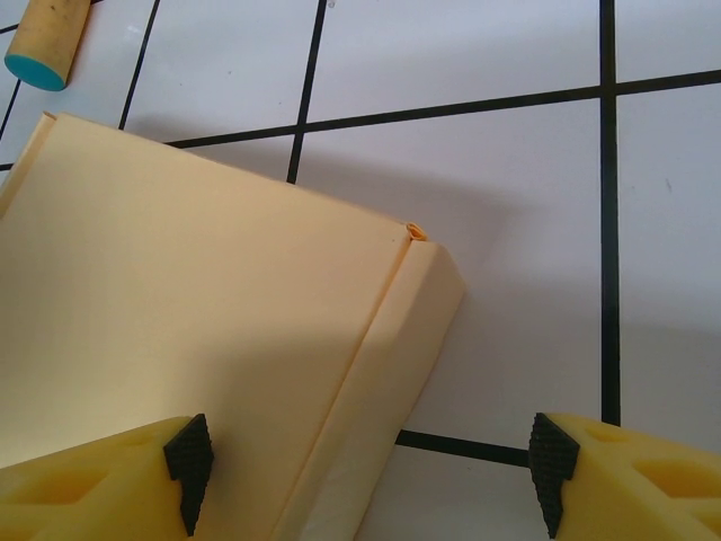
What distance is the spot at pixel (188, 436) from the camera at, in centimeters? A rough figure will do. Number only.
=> 8
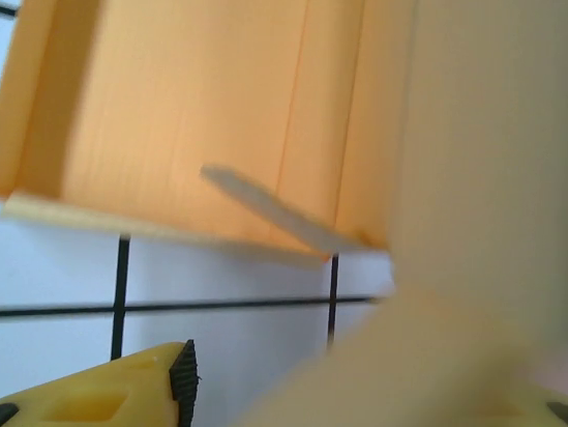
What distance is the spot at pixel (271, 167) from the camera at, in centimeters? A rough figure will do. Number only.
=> 18
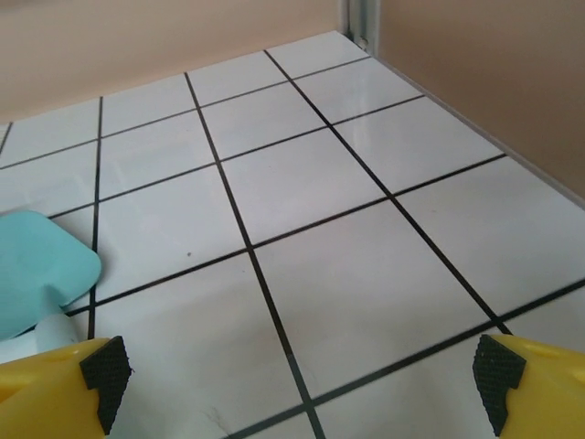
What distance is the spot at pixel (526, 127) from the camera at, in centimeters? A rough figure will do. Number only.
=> 28
